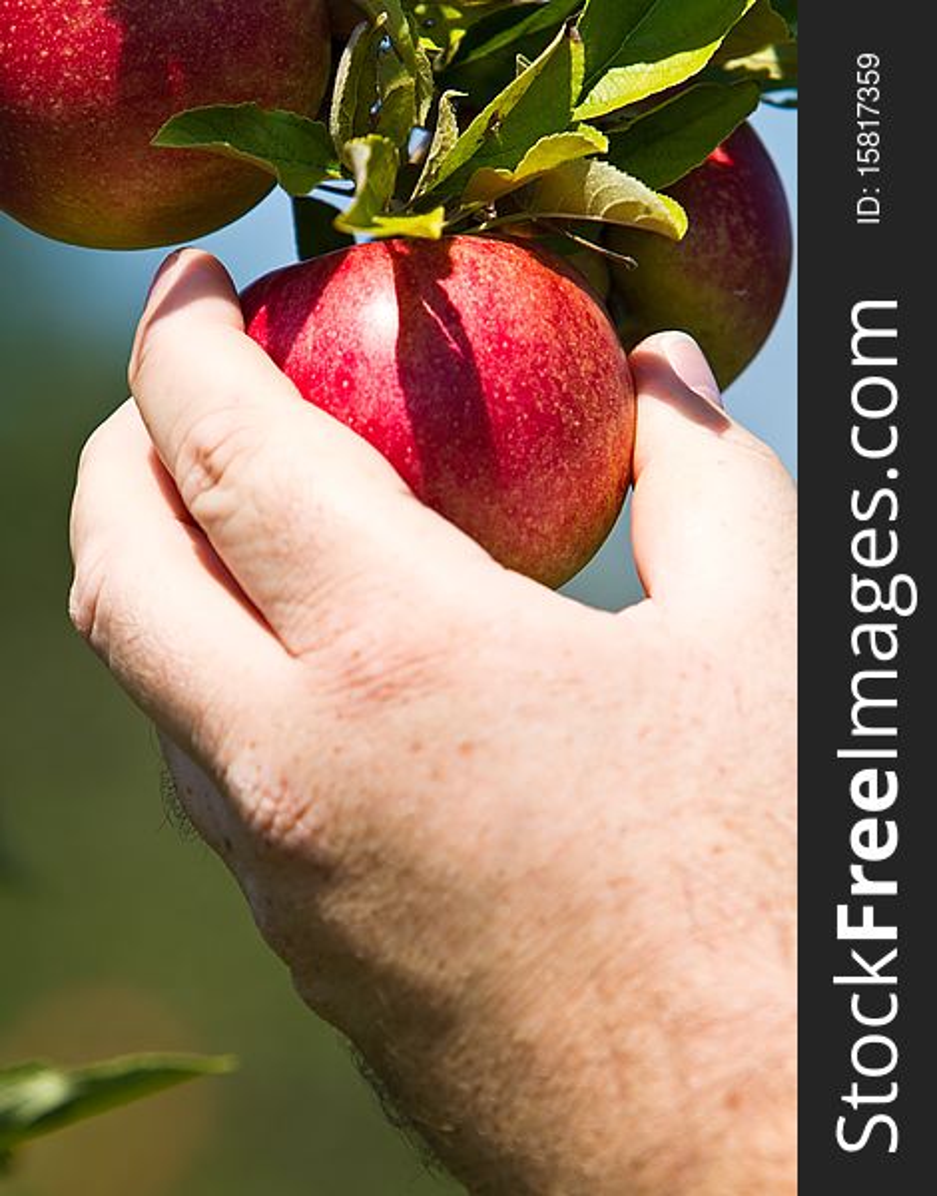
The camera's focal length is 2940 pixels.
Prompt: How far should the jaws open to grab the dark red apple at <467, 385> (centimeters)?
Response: My estimate is 7.8 cm.

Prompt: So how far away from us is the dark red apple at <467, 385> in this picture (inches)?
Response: Approximately 22.2 in.

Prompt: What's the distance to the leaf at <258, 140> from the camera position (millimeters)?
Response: About 551 mm from the camera.

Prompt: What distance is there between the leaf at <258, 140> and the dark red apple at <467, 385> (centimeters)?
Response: Straight line: 6.1 cm.

